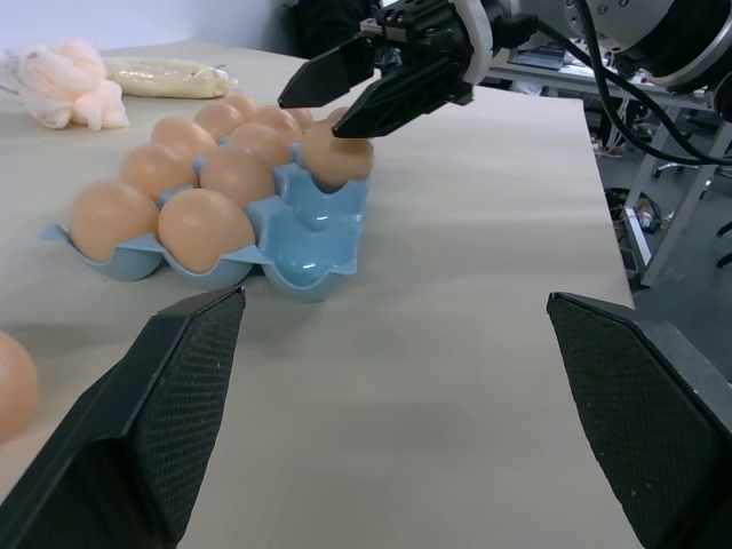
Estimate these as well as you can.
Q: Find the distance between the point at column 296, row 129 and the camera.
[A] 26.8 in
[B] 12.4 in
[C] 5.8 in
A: [B] 12.4 in
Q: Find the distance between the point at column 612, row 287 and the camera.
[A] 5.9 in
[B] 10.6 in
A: [B] 10.6 in
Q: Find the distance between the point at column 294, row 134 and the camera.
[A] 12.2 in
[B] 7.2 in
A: [A] 12.2 in
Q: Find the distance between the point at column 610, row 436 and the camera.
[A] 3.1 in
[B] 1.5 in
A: [A] 3.1 in
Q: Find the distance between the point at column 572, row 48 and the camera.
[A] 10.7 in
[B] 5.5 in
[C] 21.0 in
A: [A] 10.7 in
